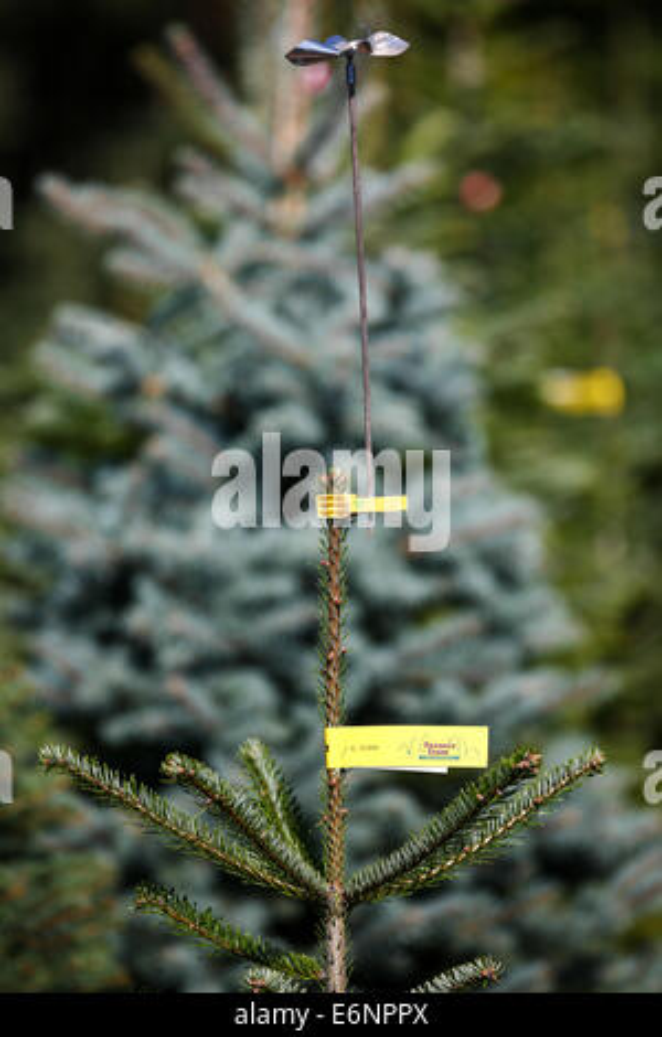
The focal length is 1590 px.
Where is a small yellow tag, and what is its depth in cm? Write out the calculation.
Position in the image: (407, 746)
Edge pixels: (327, 749), (486, 746)
Span in pixels = √((486 − 327)² + (749 − 746)²) = 159 px
Physical span ≈ 12.4 cm
Distance = focal length × physical span ÷ span in pixels = 1590 × 12.4 ÷ 159 = 124.0 cm
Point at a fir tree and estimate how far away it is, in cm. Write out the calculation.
Position in the image: (283, 830)
Edge pixels: (49, 768), (601, 768)
Span in pixels = 601 − 49 = 552 px
Physical span ≈ 42.9 cm
Distance = focal length × physical span ÷ span in pixels = 1590 × 42.9 ÷ 552 = 123.6 cm
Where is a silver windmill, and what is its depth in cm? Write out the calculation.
Position in the image: (325, 56)
Edge pixels: (343, 38), (374, 493)
Span in pixels = √((374 − 343)² + (493 − 38)²) = 456 px
Physical span ≈ 36.1 cm
Distance = focal length × physical span ÷ span in pixels = 1590 × 36.1 ÷ 456 = 125.9 cm
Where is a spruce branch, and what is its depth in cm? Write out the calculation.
Position in the image: (168, 819)
Edge pixels: (43, 749), (307, 899)
Span in pixels = √((307 − 43)² + (899 − 749)²) = 304 px
Physical span ≈ 23.5 cm
Distance = focal length × physical span ÷ span in pixels = 1590 × 23.5 ÷ 304 = 122.9 cm
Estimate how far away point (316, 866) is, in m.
1.28
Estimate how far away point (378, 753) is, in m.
1.24
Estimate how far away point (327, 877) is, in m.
1.25
